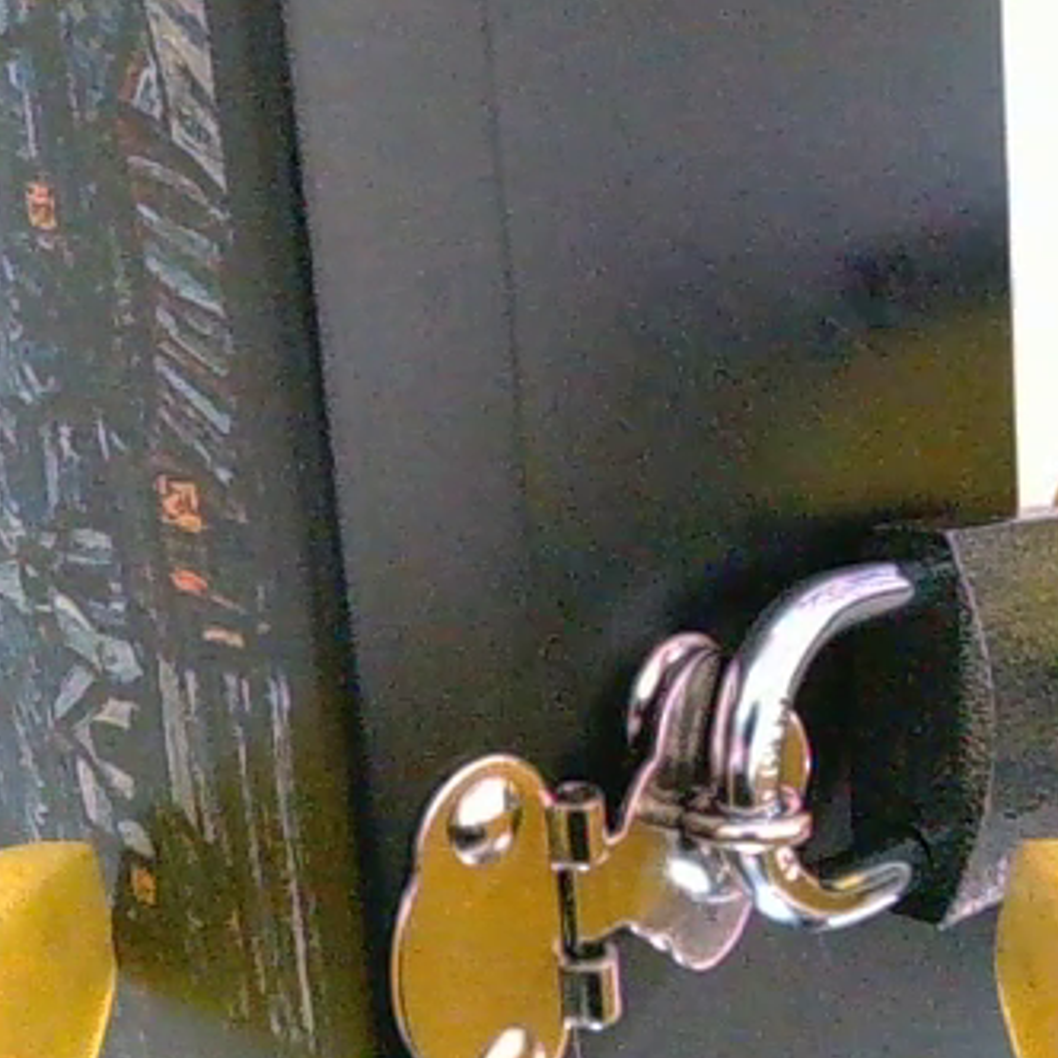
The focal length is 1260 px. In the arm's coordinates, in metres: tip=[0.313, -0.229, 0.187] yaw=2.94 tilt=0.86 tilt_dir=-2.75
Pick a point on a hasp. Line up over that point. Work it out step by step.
Hasp: pixel (533, 925)
Where the gripper would land: (556, 907)
Error right in the image ≈ -0.009 m
Error up in the image ≈ 0.003 m
Image right, in the arm's axes = (cos(yaw), sin(yaw)) = (cos(2.94), sin(2.94)) = (-0.980, 0.200)
Image up, in the arm's axes = (-sin(yaw), cos(yaw)) = (-0.200, -0.980)
Move = error right * image right + error up * image up = -0.009 * (-0.980, 0.200) + 0.003 * (-0.200, -0.980) = (0.008, -0.005) m
New position = tip + move = (0.313, -0.229) + (0.008, -0.005) = (0.321, -0.234) m
Distance to move = sqrt(0.008^2 + (-0.005)^2) = 0.009 m
Lined up before the move (within 0.02 m)? 0.009 < 0.02, so yes
